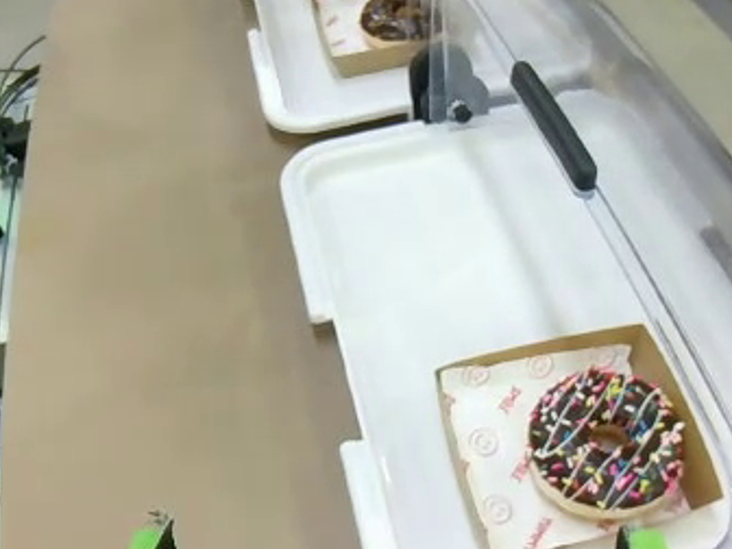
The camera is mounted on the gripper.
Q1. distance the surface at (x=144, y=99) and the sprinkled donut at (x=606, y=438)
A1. 565 mm

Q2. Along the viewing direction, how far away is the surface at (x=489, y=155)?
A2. 644 mm

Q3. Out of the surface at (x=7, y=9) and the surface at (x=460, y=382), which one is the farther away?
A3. the surface at (x=7, y=9)

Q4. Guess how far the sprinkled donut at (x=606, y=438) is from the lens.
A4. 431 mm

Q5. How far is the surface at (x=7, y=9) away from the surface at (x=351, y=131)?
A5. 2705 mm

